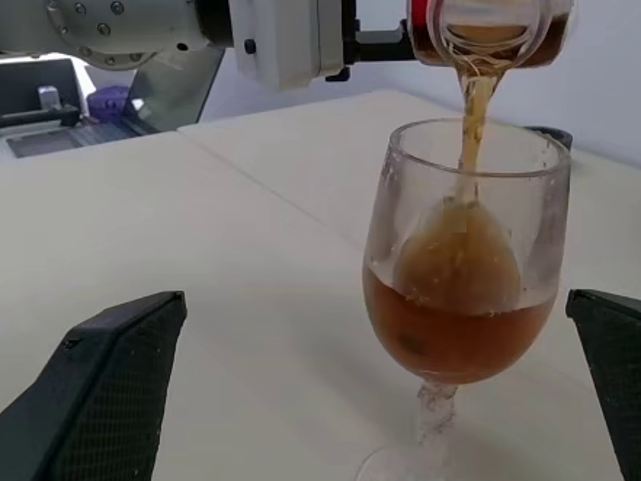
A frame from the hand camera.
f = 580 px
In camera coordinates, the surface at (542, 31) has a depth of 6.7 inches.
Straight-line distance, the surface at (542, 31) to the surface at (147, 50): 6.7 inches.
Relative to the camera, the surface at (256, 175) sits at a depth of 24.1 inches.
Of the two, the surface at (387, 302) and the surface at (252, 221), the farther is the surface at (252, 221).
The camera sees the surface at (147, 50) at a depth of 10.1 inches.
